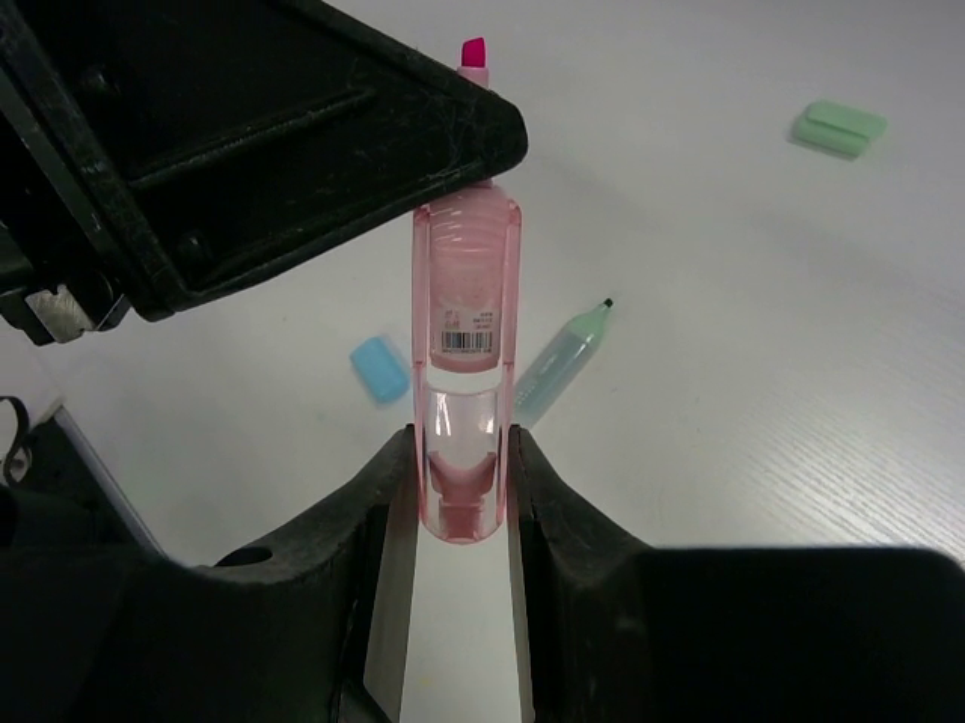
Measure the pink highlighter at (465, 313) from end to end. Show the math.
True size ~ 8.5 cm
Endpoints: (461, 543), (468, 189)
Size in pixels = sqrt((468 - 461)**2 + (543 - 189)**2) = 354 px
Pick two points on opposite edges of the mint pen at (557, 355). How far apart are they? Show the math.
True size ~ 2.3 cm
Endpoints: (547, 347), (577, 372)
Size in pixels = sqrt((577 - 547)**2 + (372 - 347)**2) = 39 px
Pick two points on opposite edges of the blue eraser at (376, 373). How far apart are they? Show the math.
True size ~ 2.6 cm
Endpoints: (363, 382), (398, 359)
Size in pixels = sqrt((398 - 363)**2 + (382 - 359)**2) = 42 px
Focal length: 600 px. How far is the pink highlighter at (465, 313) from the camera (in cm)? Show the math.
Distance from the camera = focal length * true size / size in pixels = 600 * 8.5 / 354 = 14.4 cm
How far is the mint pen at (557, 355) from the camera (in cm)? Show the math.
Distance from the camera = focal length * true size / size in pixels = 600 * 2.3 / 39 = 35.4 cm
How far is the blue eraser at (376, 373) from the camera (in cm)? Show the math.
Distance from the camera = focal length * true size / size in pixels = 600 * 2.6 / 42 = 37.1 cm
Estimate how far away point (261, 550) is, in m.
0.078
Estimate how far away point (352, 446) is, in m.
0.366
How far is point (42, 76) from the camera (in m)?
0.090
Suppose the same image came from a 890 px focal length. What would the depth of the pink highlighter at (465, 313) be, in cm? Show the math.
Distance from the camera = focal length * true size / size in pixels = 890 * 8.5 / 354 = 21.4 cm
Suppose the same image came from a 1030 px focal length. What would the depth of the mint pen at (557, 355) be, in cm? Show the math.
Distance from the camera = focal length * true size / size in pixels = 1030 * 2.3 / 39 = 60.7 cm
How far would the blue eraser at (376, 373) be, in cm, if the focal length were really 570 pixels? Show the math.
Distance from the camera = focal length * true size / size in pixels = 570 * 2.6 / 42 = 35.3 cm
